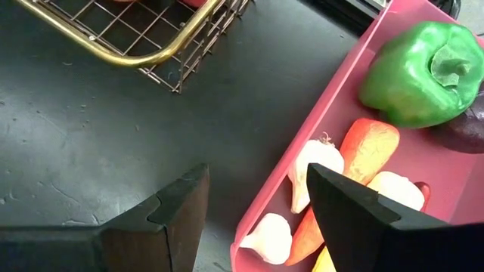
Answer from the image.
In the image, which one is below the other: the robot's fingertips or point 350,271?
In the image, point 350,271 is below the robot's fingertips.

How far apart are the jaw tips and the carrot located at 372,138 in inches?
Close to 5.3 in.

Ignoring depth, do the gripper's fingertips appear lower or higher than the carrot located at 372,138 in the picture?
The gripper's fingertips are lower in the picture.

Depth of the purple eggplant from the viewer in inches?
Close to 8.0 in.

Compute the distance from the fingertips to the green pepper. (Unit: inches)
About 5.9 in straight-line.

